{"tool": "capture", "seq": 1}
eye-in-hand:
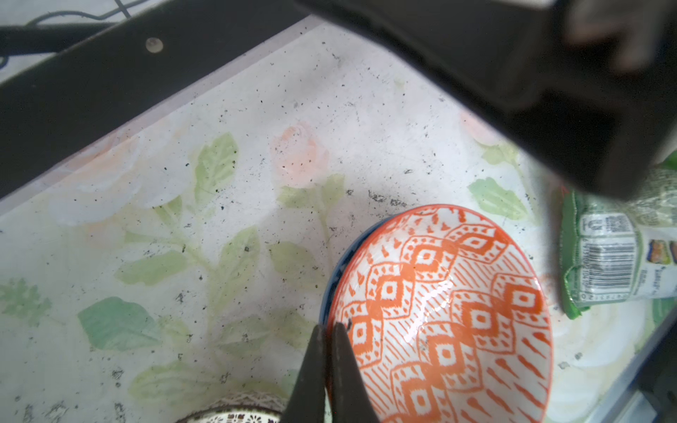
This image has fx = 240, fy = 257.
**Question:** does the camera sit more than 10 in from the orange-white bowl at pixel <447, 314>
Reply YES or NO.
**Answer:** NO.

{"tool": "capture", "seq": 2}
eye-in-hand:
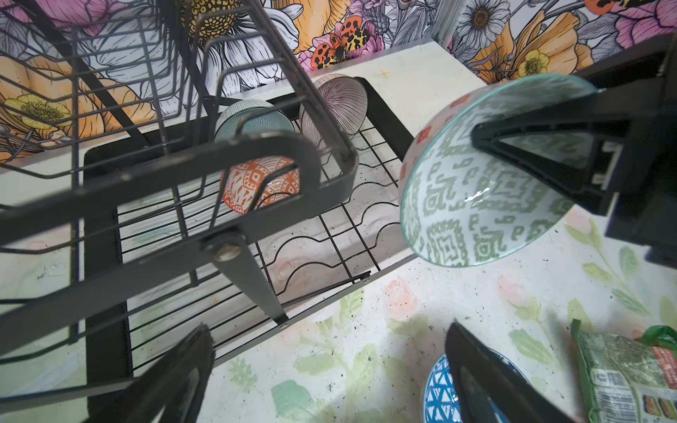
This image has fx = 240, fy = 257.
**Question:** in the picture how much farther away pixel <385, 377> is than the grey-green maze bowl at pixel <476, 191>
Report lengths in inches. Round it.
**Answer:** 3

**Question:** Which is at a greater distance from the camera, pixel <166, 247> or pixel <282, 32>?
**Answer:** pixel <282, 32>

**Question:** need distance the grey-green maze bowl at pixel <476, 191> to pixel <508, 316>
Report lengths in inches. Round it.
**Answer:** 9

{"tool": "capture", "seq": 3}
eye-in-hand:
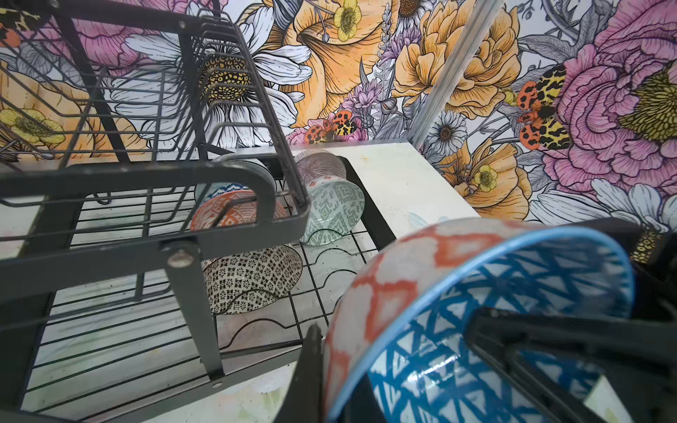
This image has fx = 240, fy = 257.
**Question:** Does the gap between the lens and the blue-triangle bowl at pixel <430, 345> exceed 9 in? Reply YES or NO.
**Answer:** NO.

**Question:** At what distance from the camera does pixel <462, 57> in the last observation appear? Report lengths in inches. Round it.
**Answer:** 24

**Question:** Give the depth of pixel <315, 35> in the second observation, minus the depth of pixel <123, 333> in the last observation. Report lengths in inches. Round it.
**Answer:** 9

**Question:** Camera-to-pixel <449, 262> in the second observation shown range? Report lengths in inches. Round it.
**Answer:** 7

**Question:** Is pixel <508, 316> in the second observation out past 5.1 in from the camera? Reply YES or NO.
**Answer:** YES.

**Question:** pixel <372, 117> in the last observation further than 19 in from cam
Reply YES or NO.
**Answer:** YES.

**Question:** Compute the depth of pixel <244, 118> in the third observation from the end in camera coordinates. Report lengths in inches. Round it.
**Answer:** 7

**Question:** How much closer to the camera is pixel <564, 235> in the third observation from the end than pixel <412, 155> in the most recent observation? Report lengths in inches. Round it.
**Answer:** 20

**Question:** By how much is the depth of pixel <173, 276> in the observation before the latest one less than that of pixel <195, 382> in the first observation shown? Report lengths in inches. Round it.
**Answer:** 3

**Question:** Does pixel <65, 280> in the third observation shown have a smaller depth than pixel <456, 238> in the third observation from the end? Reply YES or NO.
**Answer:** YES.

